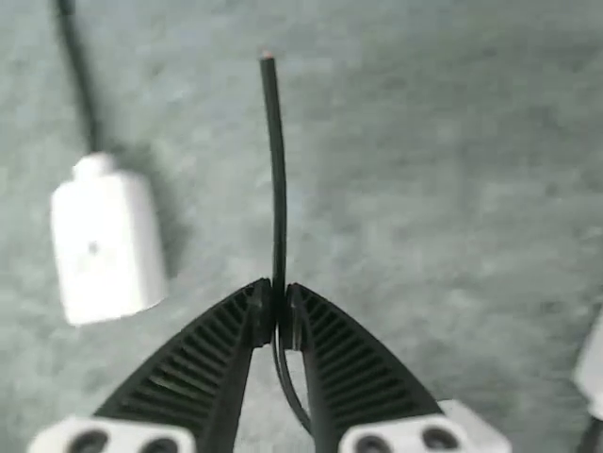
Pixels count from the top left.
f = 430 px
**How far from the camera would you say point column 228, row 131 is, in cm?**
16.6 cm

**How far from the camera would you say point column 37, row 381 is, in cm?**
20.7 cm

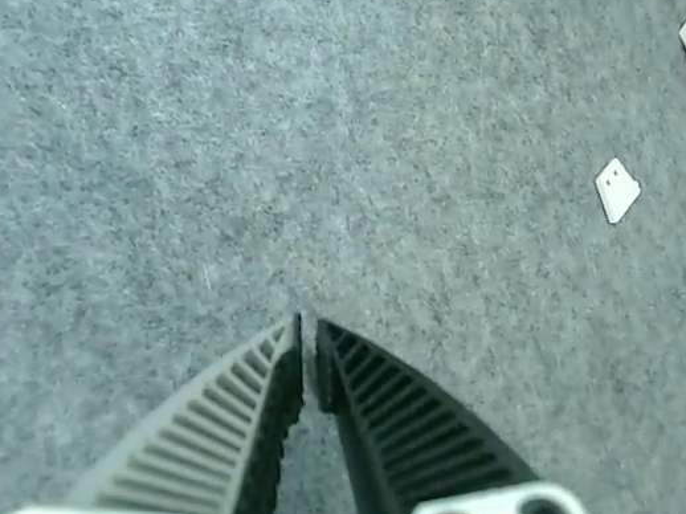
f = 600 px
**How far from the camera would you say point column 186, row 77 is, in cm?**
17.5 cm

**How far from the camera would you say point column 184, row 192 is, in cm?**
17.1 cm

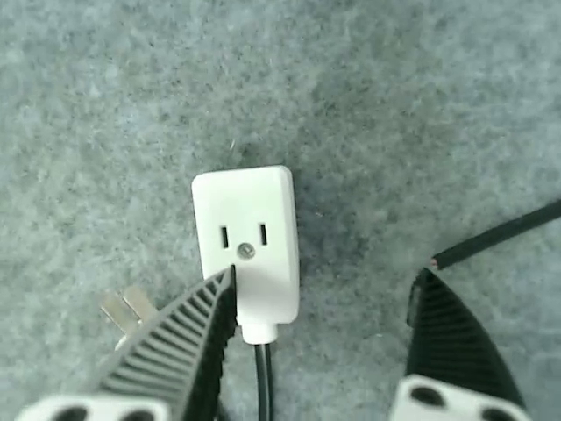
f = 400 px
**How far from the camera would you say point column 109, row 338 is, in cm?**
13.4 cm

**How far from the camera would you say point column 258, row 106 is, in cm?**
12.4 cm

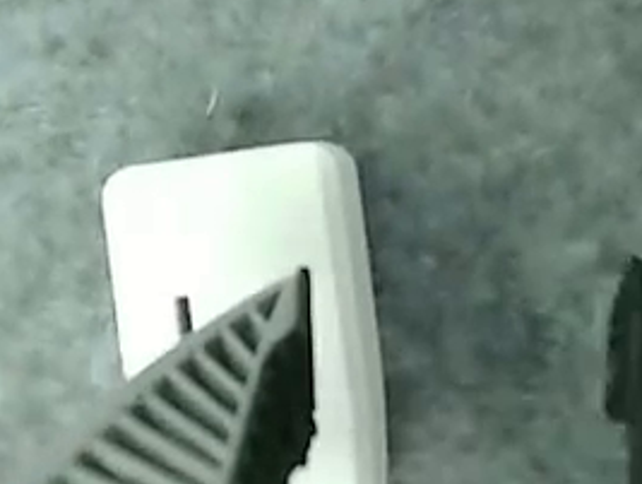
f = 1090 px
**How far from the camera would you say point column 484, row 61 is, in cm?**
13.9 cm

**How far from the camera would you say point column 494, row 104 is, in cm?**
13.9 cm

